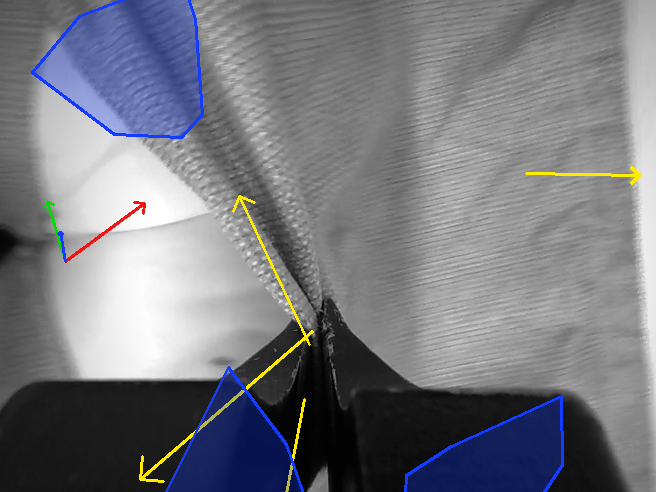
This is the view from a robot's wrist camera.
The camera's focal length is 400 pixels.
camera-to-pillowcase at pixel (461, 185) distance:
18.2 centimetres
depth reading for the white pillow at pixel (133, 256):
17.6 centimetres
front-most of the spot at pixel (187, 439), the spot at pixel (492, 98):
The spot at pixel (187, 439)
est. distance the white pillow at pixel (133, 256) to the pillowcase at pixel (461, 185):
15.0 centimetres
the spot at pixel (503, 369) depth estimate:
19.6 centimetres
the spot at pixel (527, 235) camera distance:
18.9 centimetres
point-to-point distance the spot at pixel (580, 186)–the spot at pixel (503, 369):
9.6 centimetres
